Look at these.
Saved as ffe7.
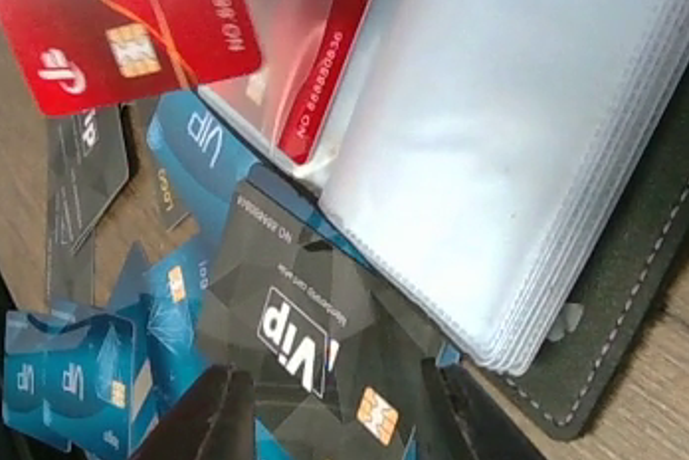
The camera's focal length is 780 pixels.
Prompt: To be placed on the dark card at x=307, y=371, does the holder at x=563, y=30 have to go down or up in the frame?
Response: Down.

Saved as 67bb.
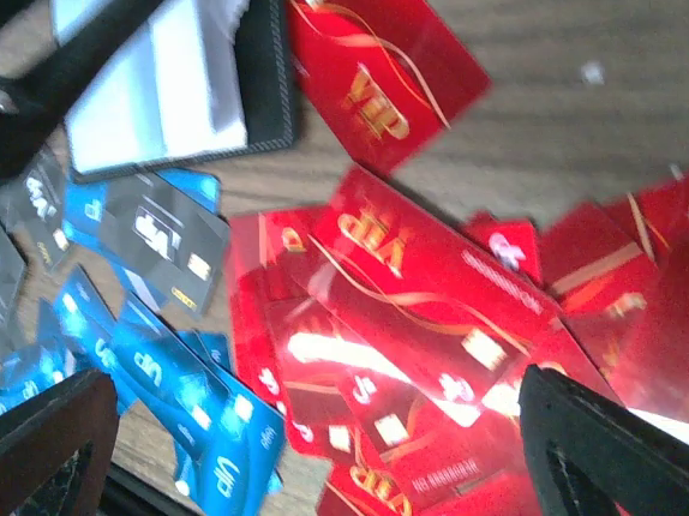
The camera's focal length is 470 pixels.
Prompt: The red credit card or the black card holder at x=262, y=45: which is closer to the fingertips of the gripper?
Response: The red credit card.

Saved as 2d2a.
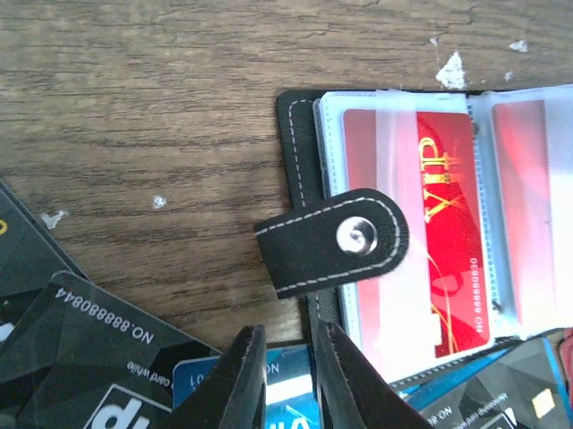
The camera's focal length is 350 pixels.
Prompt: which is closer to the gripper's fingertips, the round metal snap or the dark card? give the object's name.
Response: The round metal snap.

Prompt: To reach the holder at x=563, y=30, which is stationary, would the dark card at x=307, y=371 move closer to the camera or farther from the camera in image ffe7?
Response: Closer.

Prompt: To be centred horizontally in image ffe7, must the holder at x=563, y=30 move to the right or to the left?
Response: Left.

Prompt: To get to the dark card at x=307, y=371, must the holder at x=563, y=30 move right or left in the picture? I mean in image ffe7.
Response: Left.

